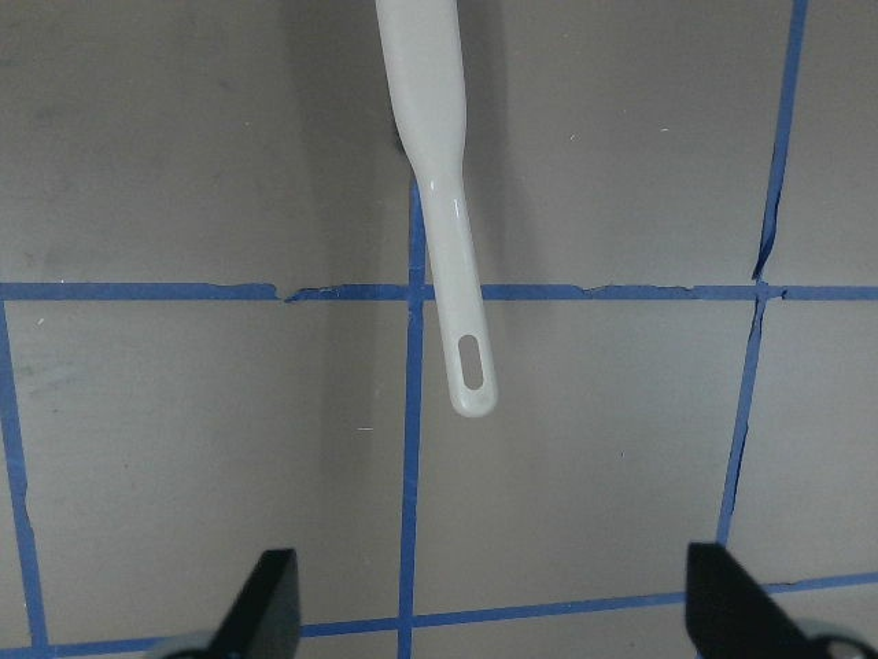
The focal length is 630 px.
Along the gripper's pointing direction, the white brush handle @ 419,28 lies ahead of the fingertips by 162 mm.
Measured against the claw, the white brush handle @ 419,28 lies left.
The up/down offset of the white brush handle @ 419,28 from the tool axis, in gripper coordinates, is 189 mm up.
